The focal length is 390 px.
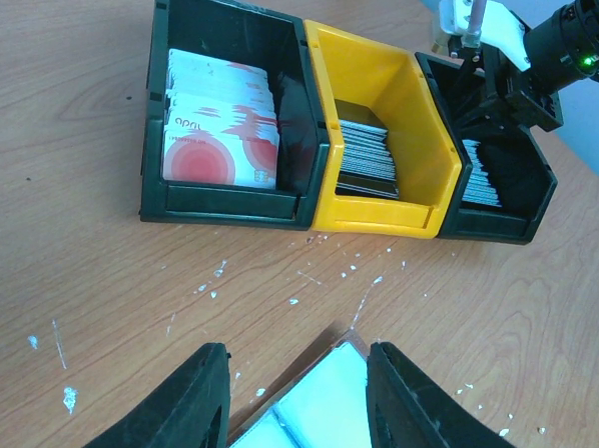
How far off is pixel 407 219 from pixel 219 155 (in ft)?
0.525

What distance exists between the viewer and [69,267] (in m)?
0.241

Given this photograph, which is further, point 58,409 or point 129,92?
point 129,92

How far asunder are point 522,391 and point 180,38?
0.419 metres

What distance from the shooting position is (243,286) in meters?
0.281

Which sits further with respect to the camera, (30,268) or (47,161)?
(47,161)

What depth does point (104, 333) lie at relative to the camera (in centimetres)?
23.1

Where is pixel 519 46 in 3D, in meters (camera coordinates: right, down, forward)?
(0.179, -0.145, 0.320)

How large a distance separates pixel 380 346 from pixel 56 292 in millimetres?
218

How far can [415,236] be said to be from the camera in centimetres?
33.8

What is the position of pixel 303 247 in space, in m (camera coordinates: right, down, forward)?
(0.003, 0.019, 0.317)

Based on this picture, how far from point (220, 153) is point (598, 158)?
0.614m

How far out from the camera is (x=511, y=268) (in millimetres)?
406

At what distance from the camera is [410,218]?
32.7 cm

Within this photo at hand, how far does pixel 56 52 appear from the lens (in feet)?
1.037

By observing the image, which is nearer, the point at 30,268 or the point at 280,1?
the point at 30,268

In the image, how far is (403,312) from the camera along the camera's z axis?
32.5 centimetres

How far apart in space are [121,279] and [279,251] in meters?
0.116

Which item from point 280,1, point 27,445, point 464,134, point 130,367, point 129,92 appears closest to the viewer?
point 27,445

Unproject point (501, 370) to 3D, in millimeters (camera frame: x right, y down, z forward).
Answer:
(173, 126, 336)

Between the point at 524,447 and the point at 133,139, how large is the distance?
0.391 meters

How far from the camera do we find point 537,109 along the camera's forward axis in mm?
323

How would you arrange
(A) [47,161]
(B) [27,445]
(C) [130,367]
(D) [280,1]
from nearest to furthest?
(B) [27,445]
(C) [130,367]
(A) [47,161]
(D) [280,1]
